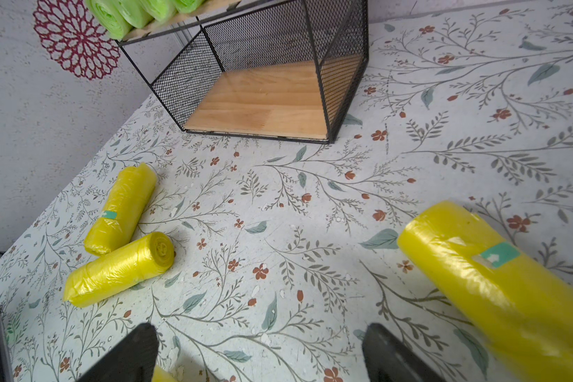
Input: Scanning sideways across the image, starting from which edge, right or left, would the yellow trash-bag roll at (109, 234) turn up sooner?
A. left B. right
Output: A
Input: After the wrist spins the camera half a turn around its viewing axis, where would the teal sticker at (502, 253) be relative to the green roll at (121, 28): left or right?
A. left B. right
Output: A
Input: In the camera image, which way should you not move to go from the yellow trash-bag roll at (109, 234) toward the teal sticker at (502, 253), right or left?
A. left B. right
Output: A
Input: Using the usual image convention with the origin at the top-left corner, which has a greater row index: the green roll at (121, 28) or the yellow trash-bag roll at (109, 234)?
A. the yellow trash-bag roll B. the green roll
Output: A
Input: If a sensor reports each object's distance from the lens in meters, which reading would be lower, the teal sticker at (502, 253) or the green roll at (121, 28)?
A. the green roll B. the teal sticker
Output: B
